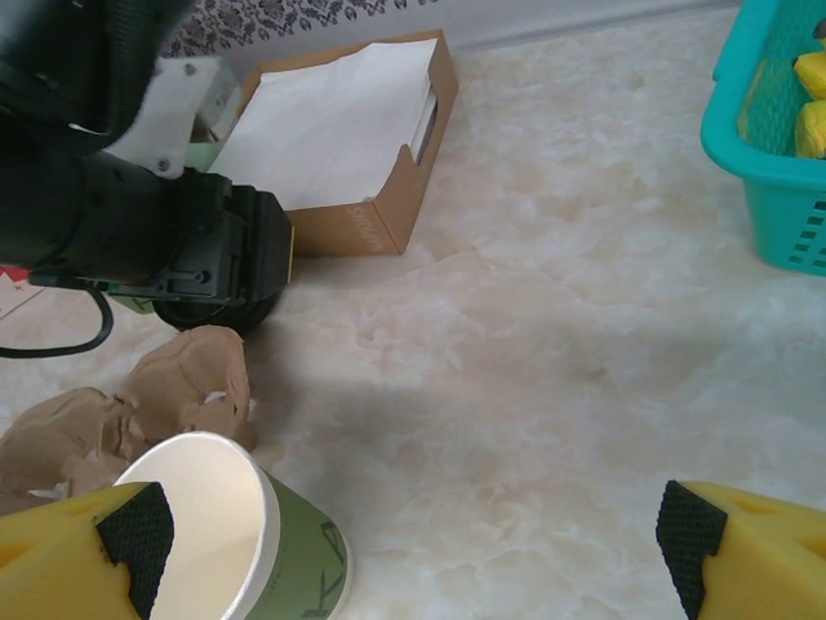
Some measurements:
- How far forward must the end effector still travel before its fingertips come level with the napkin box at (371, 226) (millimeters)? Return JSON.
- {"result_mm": 289}
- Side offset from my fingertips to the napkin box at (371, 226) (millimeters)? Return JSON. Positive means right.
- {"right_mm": -30}
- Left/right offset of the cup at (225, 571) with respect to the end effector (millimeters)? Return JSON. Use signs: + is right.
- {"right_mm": -91}
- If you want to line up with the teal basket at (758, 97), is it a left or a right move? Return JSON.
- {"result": "right"}
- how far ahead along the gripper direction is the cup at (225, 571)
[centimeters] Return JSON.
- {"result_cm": 9.6}
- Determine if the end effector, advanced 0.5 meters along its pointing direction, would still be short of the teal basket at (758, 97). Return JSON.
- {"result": false}
